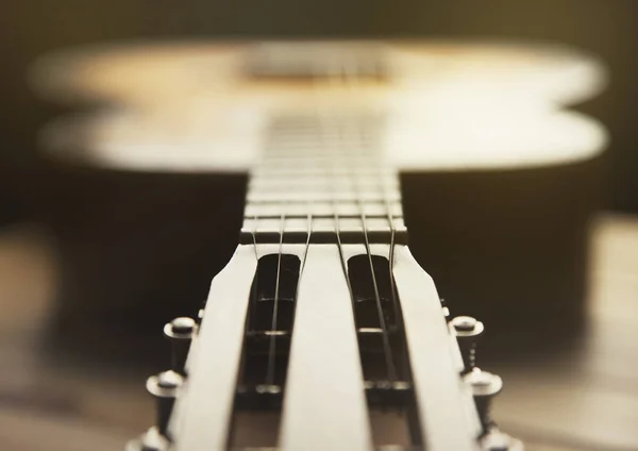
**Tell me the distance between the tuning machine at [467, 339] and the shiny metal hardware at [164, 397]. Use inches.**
3.7 inches

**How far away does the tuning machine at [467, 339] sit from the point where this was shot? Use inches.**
14.6 inches

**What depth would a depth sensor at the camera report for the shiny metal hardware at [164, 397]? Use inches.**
13.3 inches

